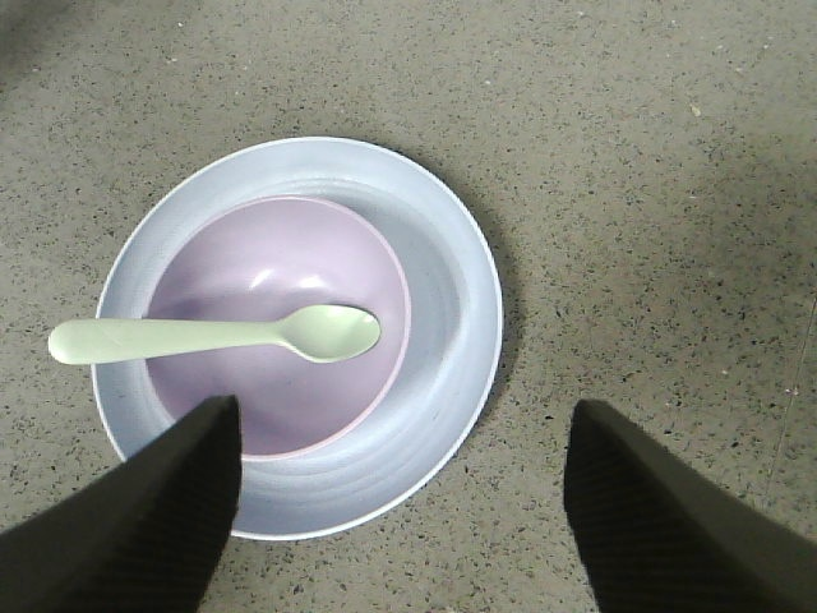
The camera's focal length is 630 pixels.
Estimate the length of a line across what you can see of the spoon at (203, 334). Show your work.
Physical span: about 15.1 cm
Edge pixels: (50, 336), (379, 333)
Span in the image = sqrt((379 - 50)^2 + (336 - 333)^2) = 329 px
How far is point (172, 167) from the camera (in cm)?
41.2
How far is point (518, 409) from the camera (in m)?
0.327
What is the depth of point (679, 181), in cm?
36.8
